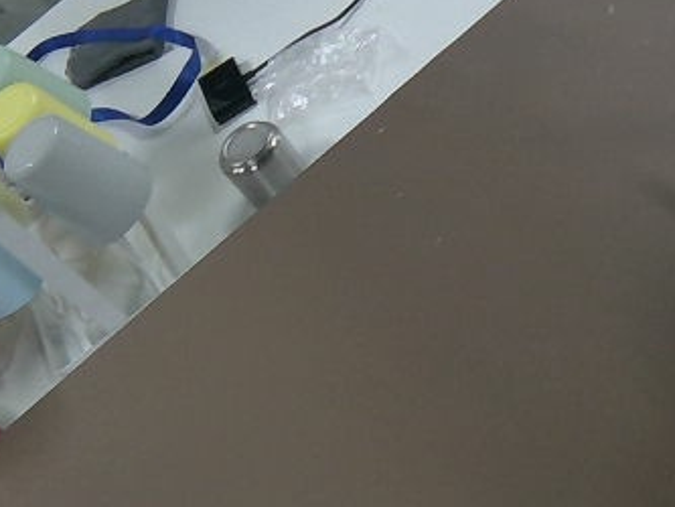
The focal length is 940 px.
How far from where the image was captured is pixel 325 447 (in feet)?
1.588

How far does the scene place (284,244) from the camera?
59.1cm

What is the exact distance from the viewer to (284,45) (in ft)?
3.011

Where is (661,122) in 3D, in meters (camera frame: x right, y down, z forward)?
(0.176, -0.071, 0.506)

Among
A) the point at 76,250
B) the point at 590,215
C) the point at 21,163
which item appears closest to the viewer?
the point at 590,215

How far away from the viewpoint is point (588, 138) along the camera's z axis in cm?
52.4

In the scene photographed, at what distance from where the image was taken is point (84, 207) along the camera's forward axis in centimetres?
69.3

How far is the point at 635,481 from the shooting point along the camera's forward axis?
0.394m

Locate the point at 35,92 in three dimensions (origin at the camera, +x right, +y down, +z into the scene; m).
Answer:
(-0.226, -0.121, 0.745)

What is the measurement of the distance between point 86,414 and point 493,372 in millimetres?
263

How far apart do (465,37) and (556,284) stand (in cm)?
22.2

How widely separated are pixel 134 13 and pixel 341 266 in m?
0.624

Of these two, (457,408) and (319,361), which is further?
(319,361)

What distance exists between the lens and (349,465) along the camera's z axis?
1.543ft

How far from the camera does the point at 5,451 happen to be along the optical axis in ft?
1.964

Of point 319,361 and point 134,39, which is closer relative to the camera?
point 319,361

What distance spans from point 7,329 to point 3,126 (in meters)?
0.177

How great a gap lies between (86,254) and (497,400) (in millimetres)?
473

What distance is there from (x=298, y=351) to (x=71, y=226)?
256mm

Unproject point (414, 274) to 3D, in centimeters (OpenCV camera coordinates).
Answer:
(4.3, 1.2, 52.5)

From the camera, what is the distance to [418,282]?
20.49 inches

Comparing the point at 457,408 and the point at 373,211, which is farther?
the point at 373,211

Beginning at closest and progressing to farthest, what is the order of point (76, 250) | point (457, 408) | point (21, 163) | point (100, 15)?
point (457, 408) < point (21, 163) < point (76, 250) < point (100, 15)
